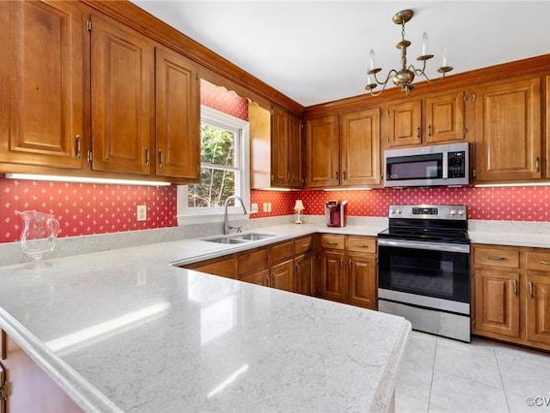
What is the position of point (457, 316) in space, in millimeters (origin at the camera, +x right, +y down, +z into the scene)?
(1587, 955, 2441)

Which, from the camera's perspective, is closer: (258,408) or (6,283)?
(258,408)

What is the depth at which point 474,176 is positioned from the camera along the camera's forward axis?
2.66m

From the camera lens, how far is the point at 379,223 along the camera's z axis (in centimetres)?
341

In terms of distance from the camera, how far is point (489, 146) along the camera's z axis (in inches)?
102

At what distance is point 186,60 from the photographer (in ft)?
6.83

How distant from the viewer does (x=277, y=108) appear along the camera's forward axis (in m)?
3.18

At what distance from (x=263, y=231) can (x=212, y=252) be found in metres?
1.26

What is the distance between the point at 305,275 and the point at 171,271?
186 centimetres

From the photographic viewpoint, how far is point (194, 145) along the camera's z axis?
214 cm

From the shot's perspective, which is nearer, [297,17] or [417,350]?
[297,17]

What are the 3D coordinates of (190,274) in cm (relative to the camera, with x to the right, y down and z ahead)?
(-39, 31, 129)

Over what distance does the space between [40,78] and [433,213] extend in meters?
3.33

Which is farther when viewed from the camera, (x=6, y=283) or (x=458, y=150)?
(x=458, y=150)

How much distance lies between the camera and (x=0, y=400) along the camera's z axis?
1012 millimetres

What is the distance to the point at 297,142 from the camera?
3.58 meters

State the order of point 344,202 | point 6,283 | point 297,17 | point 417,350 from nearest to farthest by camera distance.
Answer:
point 6,283
point 297,17
point 417,350
point 344,202

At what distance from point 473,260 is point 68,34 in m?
3.24

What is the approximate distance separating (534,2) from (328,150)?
2055mm

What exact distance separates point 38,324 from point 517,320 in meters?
3.08

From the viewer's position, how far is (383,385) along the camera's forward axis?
1.69 ft

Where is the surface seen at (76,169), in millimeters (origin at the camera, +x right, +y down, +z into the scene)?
(-1047, -196, 1488)

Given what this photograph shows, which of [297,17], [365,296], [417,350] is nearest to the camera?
[297,17]
